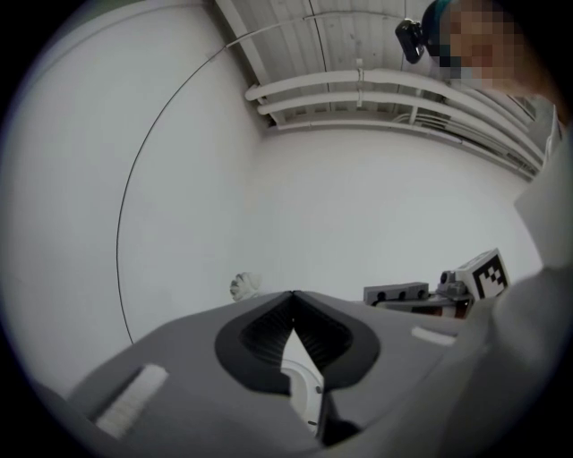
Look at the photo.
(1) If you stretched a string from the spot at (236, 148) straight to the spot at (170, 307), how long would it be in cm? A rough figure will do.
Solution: About 118 centimeters
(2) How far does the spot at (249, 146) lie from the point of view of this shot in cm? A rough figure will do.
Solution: About 108 centimeters
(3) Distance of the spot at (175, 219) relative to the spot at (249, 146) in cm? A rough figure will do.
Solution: About 88 centimeters
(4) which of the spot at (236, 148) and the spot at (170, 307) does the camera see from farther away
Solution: The spot at (236, 148)
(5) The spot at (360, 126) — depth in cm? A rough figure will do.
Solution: About 99 centimeters
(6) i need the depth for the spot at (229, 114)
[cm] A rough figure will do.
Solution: About 80 centimeters
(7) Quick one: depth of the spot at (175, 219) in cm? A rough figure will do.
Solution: About 59 centimeters
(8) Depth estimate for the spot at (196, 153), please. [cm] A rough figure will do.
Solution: About 65 centimeters
